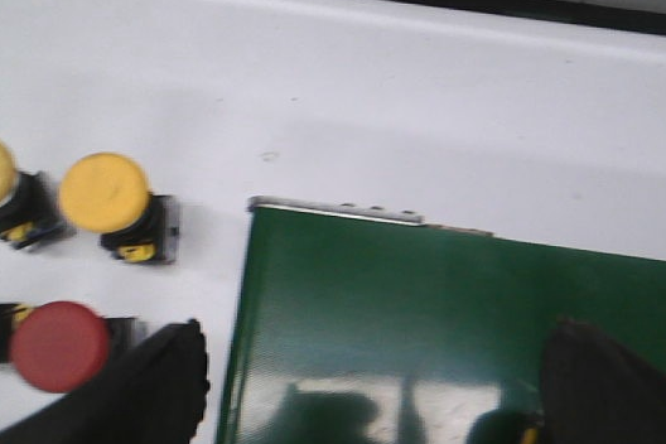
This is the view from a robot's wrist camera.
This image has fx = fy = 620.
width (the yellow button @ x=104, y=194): 1.5 inches
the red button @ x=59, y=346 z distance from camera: 9.9 inches
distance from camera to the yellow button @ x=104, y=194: 10.7 inches
